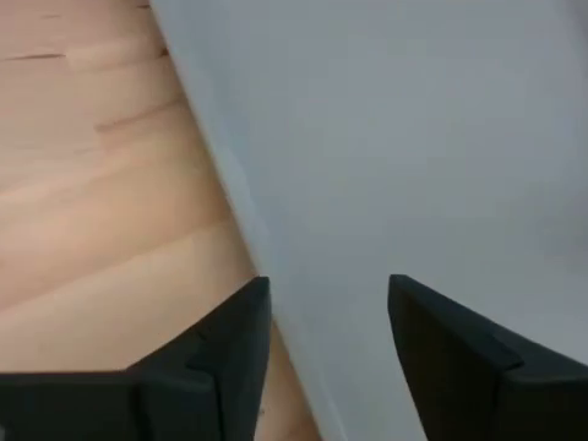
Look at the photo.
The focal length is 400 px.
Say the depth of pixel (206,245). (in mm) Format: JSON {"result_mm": 161}
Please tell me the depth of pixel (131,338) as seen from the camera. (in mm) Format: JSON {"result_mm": 145}
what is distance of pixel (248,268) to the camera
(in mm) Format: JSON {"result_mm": 166}
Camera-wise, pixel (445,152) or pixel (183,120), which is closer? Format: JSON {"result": "pixel (183,120)"}
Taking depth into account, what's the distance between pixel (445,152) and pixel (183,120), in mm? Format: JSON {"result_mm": 141}
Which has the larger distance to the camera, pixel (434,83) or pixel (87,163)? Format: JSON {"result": "pixel (434,83)"}
